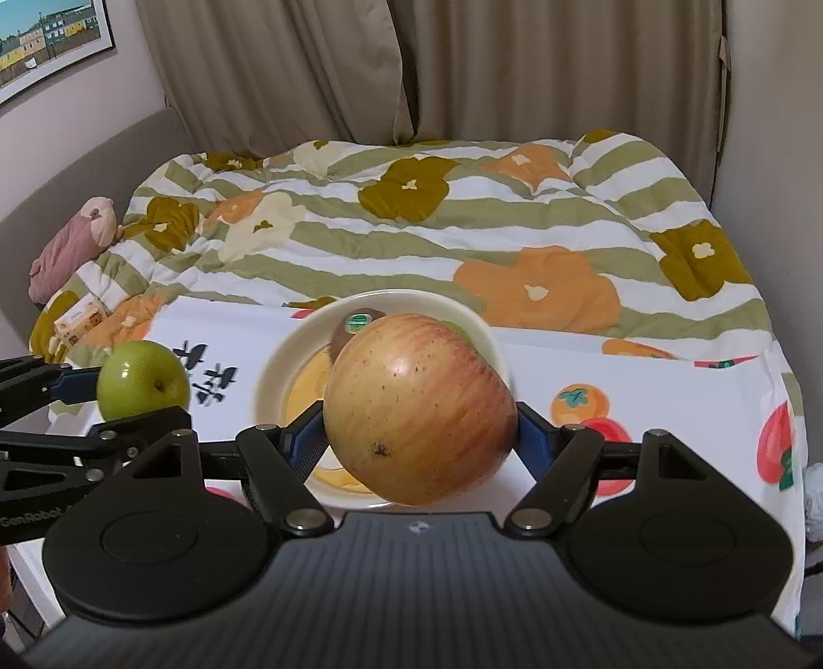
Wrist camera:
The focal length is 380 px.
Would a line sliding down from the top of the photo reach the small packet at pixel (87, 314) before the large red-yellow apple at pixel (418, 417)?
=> yes
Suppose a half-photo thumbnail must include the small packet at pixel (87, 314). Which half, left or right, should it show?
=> left
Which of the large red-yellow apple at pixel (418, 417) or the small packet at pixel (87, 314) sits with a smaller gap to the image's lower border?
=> the large red-yellow apple
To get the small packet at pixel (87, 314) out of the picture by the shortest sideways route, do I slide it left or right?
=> left
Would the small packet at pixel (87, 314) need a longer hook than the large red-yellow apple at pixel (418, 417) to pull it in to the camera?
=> yes
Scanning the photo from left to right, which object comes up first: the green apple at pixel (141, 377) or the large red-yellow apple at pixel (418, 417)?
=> the green apple
